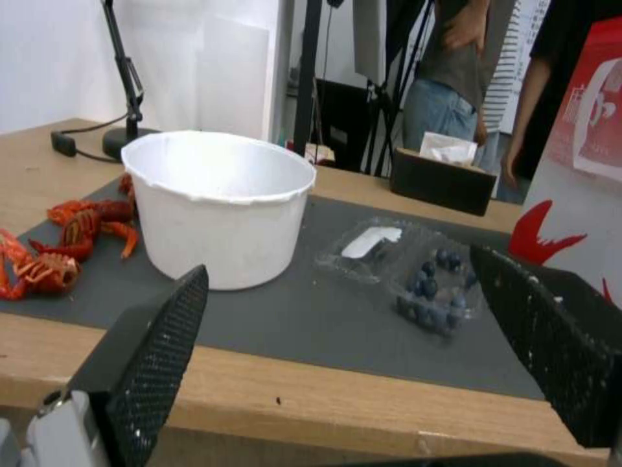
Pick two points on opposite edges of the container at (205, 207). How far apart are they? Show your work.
True size ≈ 17.4 cm
Opposite edges: (135, 190), (298, 230)
Apparent size = √((298 - 135)² + (230 - 190)²) = 168 px
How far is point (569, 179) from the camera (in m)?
0.451
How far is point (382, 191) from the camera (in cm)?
77.1
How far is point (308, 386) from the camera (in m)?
0.265
